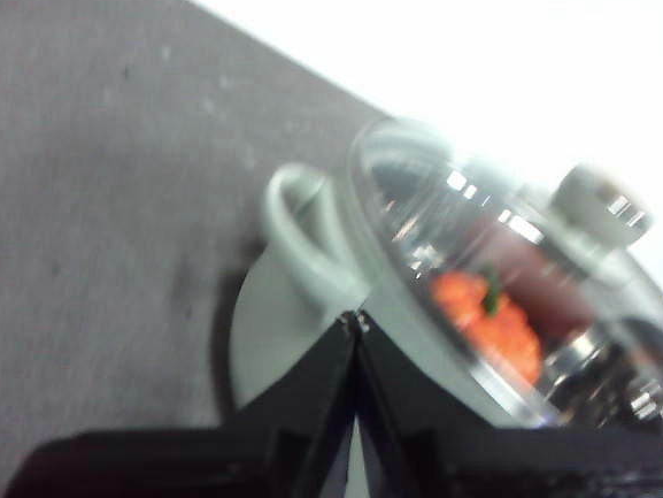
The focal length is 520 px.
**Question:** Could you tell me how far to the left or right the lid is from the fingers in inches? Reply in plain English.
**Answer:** The lateral move that lines the hand up with the lid is 4.1 inches to the right.

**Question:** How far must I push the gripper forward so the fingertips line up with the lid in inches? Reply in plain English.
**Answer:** The axial distance from the jaws to the lid is 6.6 inches.

